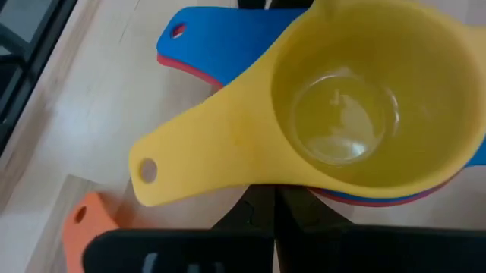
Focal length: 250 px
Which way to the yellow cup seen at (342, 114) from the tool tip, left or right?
right
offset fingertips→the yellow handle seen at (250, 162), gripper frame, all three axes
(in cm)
I'd say 1.0 centimetres to the left, 1.7 centimetres up and 1.6 centimetres back.
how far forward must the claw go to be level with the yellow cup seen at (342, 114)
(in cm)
Roughly 3.0 centimetres ahead of the tips.
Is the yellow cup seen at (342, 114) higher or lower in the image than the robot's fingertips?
In the image, the yellow cup seen at (342, 114) appears higher than the robot's fingertips.
